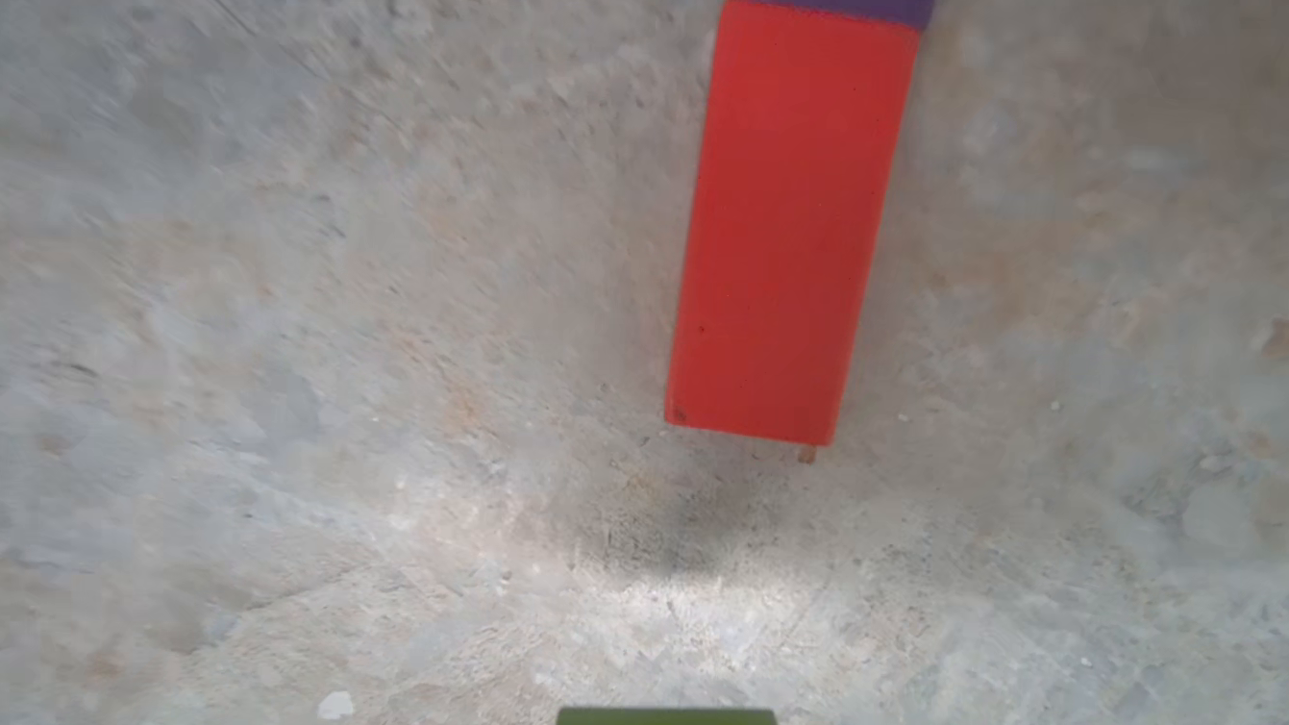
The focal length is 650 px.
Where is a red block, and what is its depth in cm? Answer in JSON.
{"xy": [811, 75], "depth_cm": 9.7}
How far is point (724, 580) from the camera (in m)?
0.14
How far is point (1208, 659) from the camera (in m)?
0.14
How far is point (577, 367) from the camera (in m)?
0.13
